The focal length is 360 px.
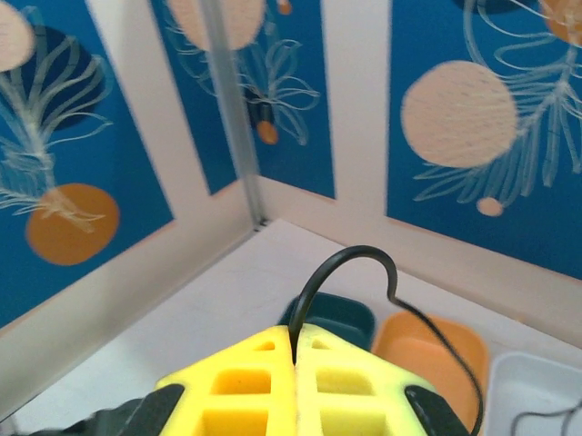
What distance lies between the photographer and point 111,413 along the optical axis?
1.008 ft

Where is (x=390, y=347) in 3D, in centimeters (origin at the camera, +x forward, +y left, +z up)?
(63.2, -18.0, -23.0)

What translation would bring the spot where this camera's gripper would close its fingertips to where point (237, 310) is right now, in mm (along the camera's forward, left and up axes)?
(668, 111, -163)

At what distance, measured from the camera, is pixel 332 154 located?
0.757 m

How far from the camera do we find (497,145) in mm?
527

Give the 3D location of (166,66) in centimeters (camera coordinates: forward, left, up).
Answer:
(72.1, 24.8, 30.7)

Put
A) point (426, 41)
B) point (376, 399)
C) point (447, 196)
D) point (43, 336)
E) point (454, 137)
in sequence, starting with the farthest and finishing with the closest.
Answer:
point (43, 336), point (447, 196), point (454, 137), point (426, 41), point (376, 399)

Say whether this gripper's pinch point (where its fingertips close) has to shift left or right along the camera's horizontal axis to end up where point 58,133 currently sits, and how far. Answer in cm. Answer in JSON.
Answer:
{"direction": "left", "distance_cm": 39.9}

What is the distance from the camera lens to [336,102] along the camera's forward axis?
0.678 meters

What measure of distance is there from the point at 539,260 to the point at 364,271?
0.334 m

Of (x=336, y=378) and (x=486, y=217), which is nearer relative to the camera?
(x=336, y=378)

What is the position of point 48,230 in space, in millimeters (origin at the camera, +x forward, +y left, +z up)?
(642, 436, -22)

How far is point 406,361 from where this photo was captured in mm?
632

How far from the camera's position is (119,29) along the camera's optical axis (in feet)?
2.083

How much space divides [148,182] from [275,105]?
1.058 ft

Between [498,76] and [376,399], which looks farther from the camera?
[498,76]

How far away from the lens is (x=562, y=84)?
440 millimetres

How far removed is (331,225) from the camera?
0.881 meters

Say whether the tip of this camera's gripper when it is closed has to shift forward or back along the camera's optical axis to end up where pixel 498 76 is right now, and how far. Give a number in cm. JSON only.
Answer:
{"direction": "forward", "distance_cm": 38.7}

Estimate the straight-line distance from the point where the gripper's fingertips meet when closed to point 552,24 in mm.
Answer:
519

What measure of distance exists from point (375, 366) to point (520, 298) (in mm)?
700

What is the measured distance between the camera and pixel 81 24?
589 millimetres

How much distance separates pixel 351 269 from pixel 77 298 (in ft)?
1.907

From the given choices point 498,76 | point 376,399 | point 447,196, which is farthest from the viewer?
point 447,196

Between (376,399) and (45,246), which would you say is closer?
(376,399)

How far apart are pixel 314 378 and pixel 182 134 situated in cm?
79.6

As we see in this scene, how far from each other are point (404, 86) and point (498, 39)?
0.146m
